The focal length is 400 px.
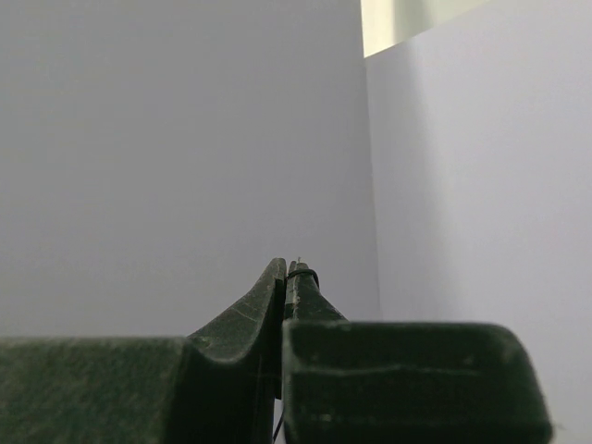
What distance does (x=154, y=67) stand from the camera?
662mm

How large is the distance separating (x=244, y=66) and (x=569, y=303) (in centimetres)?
58.3

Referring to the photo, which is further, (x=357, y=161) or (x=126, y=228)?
(x=357, y=161)

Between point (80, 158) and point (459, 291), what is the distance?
62.9 cm

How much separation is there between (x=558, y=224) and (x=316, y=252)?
45.5cm

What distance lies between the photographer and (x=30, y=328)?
0.715 metres

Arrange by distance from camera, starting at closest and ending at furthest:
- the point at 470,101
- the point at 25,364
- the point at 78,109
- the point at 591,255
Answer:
the point at 25,364
the point at 591,255
the point at 470,101
the point at 78,109

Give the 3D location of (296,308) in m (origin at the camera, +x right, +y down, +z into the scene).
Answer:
(0.000, 0.020, 0.095)

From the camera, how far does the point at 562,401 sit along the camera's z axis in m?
0.381

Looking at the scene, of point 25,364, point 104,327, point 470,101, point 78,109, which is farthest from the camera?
point 104,327

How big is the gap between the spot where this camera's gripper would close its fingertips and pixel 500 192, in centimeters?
38.5

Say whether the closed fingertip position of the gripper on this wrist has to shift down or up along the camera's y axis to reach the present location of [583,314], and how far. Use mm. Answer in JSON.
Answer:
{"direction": "down", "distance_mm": 67}

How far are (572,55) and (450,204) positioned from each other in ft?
0.734

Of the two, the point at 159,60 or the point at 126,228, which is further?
the point at 126,228

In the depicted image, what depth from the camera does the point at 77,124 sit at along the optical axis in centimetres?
66.4

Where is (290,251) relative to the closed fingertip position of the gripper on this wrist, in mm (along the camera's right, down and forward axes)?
(-8, 38, 621)

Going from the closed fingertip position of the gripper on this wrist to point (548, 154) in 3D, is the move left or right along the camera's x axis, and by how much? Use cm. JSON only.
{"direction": "right", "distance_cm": 25.3}

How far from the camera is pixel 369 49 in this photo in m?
0.783

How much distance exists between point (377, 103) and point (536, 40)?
34.5 centimetres

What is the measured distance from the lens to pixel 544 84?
390 millimetres

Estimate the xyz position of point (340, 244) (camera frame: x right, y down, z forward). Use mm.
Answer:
(88, 44, 785)

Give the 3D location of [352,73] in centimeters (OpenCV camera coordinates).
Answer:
(10.4, -27.1, 72.7)

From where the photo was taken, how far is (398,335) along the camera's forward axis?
34 mm

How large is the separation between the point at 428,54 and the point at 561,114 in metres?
0.241

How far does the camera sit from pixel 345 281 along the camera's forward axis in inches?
31.55

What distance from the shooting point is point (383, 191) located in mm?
737

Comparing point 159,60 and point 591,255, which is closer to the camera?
point 591,255
